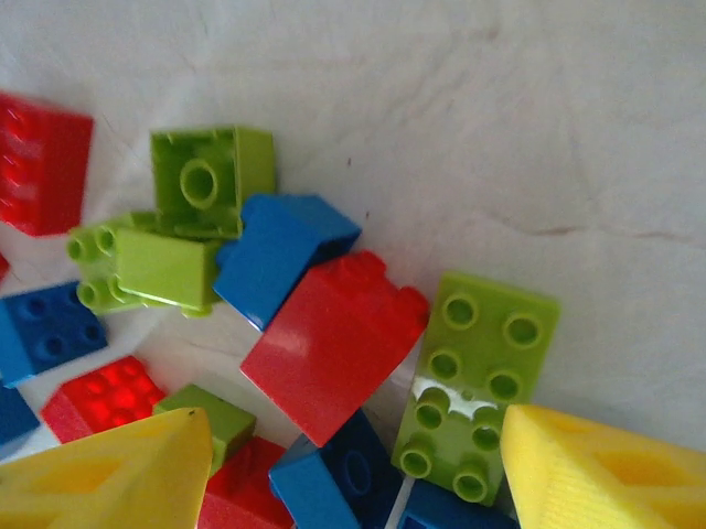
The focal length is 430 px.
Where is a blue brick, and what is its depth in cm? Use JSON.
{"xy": [281, 248], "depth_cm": 10.9}
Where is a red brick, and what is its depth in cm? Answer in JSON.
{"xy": [331, 341], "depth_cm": 10.8}
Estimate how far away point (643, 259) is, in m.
0.11
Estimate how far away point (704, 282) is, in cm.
10.4
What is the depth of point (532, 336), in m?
0.11
